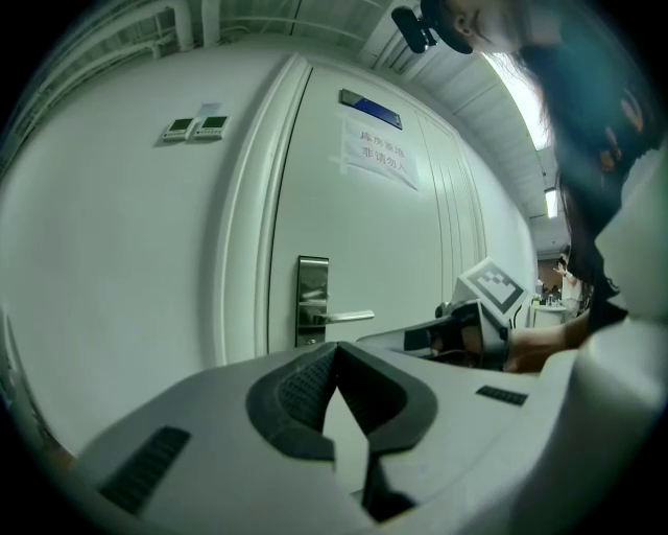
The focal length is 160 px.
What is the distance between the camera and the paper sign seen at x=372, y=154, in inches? Approx. 17.1 inches.
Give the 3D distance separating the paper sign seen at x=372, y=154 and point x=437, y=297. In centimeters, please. Approx. 53.2 centimeters.
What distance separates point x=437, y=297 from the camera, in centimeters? Approx. 49.6 centimeters.
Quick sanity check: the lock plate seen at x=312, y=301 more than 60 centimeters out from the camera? No.
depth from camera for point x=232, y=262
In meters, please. Approx. 0.276 meters.
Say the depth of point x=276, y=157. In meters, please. Approx. 0.333 meters.
